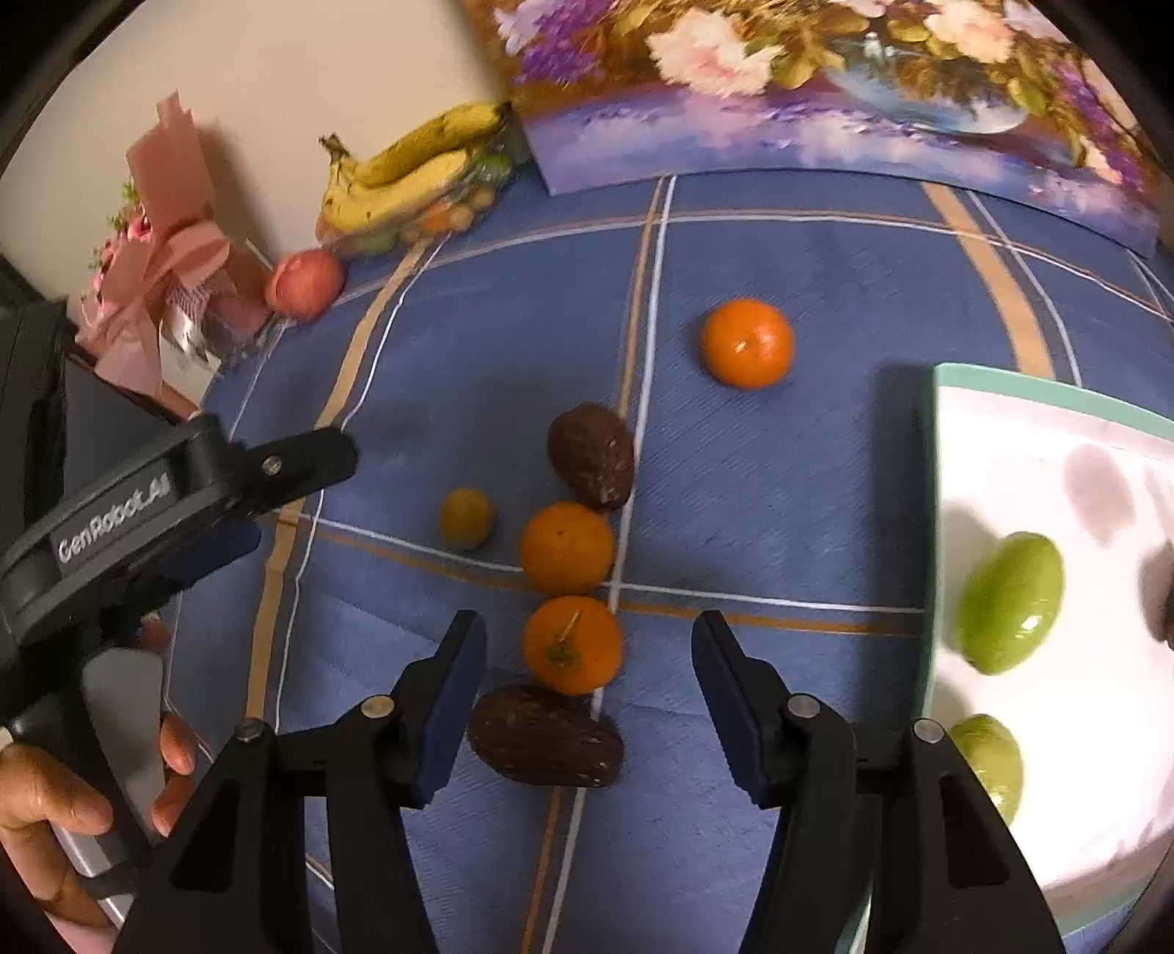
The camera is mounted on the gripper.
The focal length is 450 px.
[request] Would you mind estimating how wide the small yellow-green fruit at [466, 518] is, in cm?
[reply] Roughly 2.6 cm.
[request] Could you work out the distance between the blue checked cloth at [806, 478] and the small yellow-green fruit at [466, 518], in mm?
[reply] Roughly 140 mm.
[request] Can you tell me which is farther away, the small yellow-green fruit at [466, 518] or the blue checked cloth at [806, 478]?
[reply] The small yellow-green fruit.
